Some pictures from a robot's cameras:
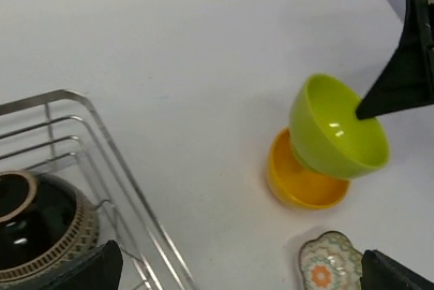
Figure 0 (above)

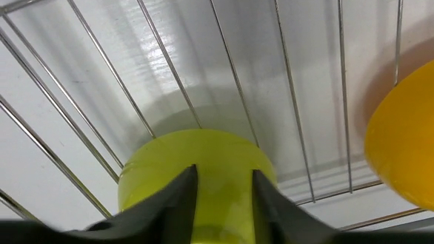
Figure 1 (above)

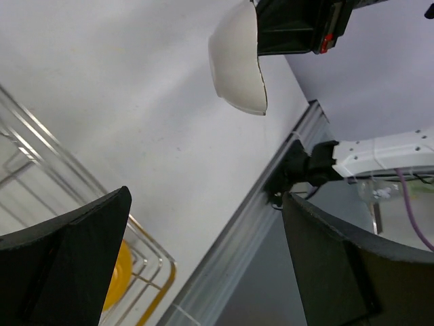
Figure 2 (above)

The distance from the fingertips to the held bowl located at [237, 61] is 105 mm.
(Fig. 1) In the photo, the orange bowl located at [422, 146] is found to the right of the gripper.
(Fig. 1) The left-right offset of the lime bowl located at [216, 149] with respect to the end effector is 6 mm to the left.
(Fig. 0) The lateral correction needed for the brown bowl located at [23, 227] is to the left.
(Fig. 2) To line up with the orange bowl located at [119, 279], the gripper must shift left.
